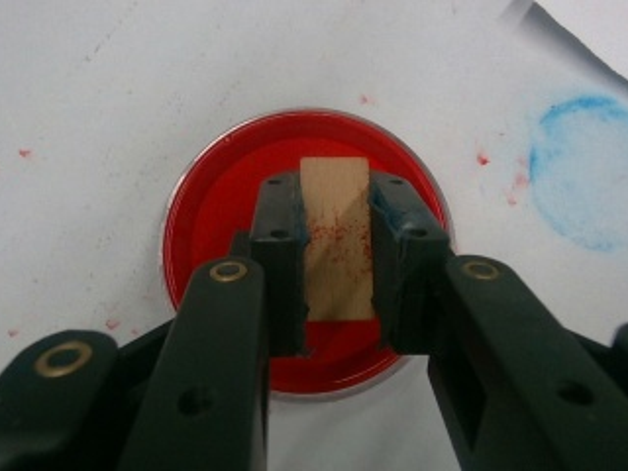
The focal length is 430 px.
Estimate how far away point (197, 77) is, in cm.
13.7
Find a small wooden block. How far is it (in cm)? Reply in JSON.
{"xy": [334, 175], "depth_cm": 10.0}
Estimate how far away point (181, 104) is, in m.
0.136
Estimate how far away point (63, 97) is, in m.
0.137
